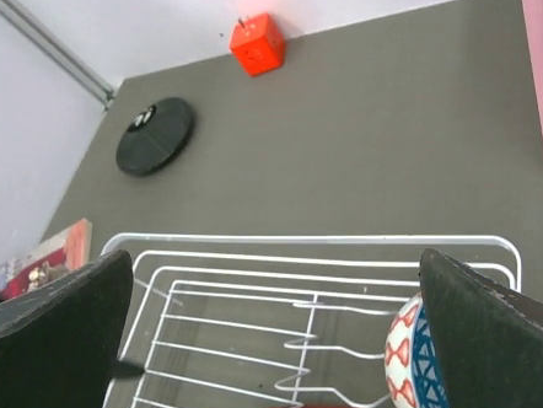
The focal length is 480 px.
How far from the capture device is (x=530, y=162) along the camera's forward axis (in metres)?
0.447

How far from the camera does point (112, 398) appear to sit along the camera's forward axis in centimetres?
55.6

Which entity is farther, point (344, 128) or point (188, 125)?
point (188, 125)

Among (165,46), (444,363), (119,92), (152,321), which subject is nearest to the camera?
(444,363)

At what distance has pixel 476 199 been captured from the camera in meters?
0.457

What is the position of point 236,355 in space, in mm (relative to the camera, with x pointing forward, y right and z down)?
(500, -36, 156)

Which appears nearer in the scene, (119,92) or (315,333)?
(315,333)

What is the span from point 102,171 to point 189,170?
0.205 metres

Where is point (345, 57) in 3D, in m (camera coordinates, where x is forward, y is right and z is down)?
(0.659, 0.103, -0.203)

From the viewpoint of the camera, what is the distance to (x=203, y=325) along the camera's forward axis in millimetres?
546

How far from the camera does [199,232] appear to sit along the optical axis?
0.625 metres

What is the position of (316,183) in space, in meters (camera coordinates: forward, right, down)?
(0.569, 0.053, -0.024)

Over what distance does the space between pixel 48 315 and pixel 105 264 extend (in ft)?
0.106

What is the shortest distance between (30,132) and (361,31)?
61.6 centimetres

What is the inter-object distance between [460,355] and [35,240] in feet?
2.988

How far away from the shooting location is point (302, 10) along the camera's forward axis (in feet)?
2.293

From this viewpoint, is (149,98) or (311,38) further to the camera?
(149,98)

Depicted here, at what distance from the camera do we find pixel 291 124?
644 millimetres

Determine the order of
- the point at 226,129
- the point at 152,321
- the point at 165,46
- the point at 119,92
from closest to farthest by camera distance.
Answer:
the point at 152,321, the point at 226,129, the point at 165,46, the point at 119,92

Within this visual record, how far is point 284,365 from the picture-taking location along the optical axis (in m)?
0.467

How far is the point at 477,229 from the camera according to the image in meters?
0.441

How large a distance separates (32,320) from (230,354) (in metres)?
0.435

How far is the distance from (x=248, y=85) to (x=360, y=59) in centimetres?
18.3
